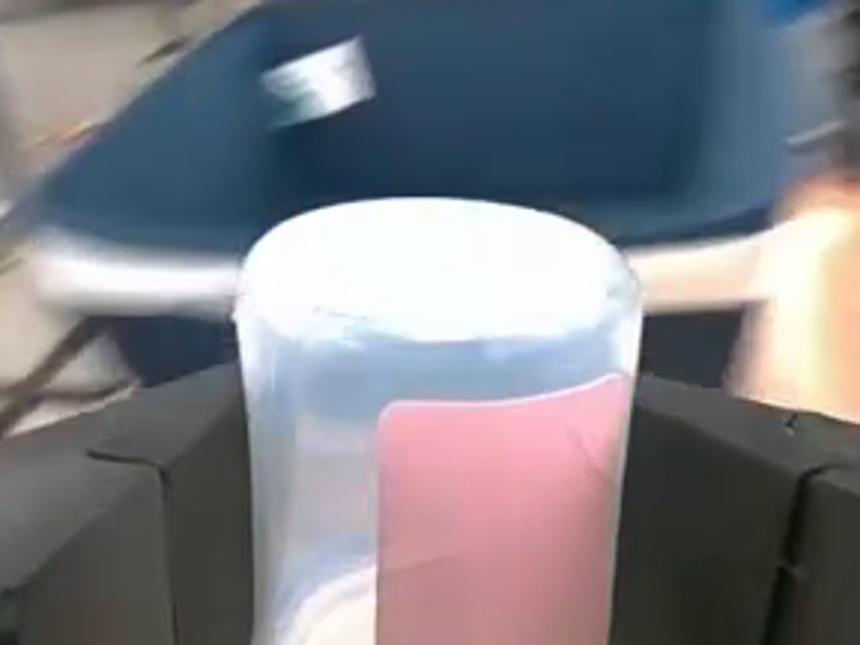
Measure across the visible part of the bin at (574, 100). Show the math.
Actual span ≈ 27.3 cm
Edges: (49, 180), (786, 180)
Span in the image = 786 - 49 = 737 px
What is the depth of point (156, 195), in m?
0.456
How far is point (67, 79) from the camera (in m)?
3.342
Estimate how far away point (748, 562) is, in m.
0.073
